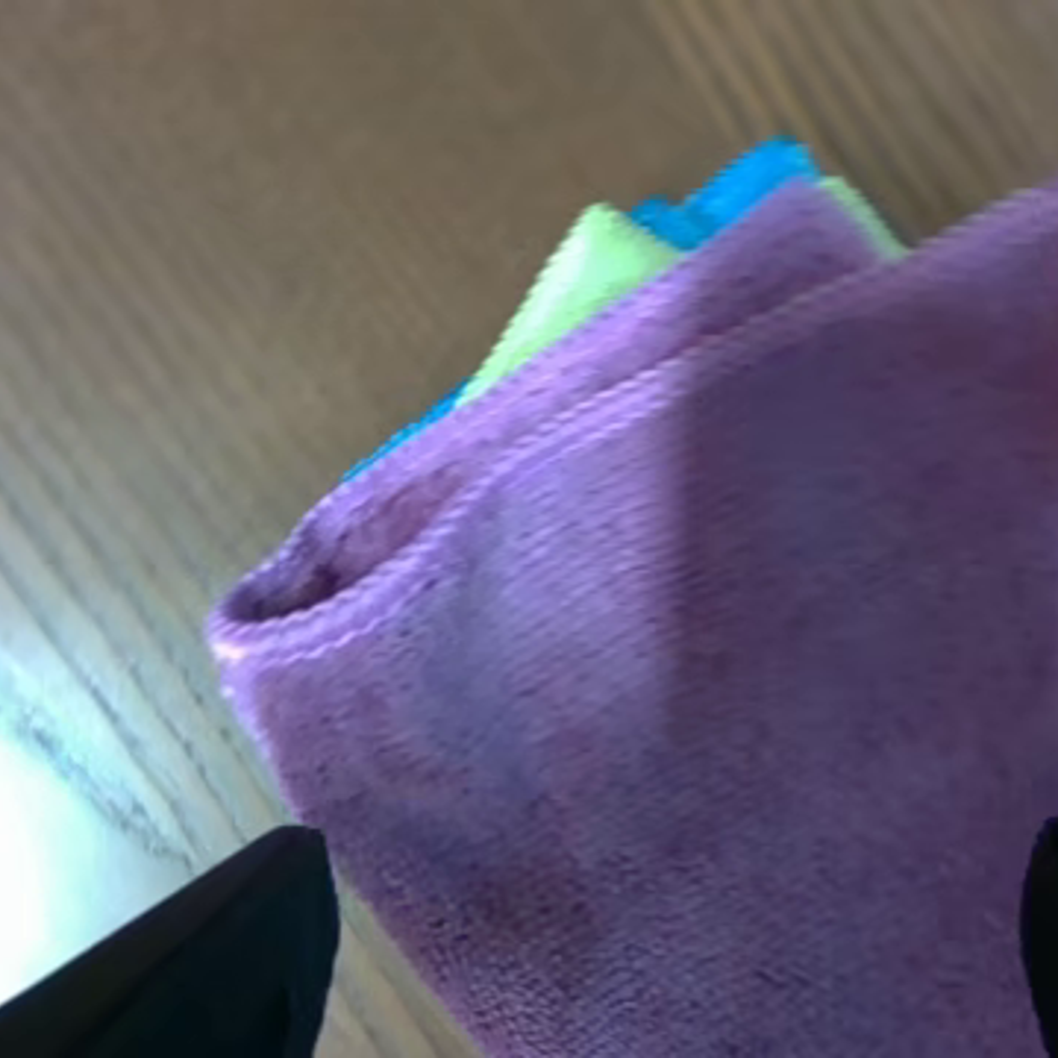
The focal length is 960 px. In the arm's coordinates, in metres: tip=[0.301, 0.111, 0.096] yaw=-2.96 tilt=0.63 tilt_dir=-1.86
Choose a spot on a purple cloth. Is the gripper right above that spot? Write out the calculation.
Purple cloth: pixel (794, 603)
Spot straight below the gripper: (571, 803)
Error right in the image ≈ 0.026 m
Error up in the image ≈ 0.028 m
Image right, in the arm's axes = (cos(yaw), sin(yaw)) = (cos(-2.96), sin(-2.96)) = (-0.984, -0.181)
Image up, in the arm's axes = (-sin(yaw), cos(yaw)) = (0.181, -0.984)
Move = error right × image right + error up × image up = 0.026 × (-0.984, -0.181) + 0.028 × (0.181, -0.984) = (-0.021, -0.032) m
Goal = tip + move = (0.301, 0.111) + (-0.021, -0.032) = (0.280, 0.079) m
Distance to move = √((-0.021)² + (-0.032)²) = 0.038 m
Lined up (within 0.02 m)? 0.038 ≥ 0.02, so no
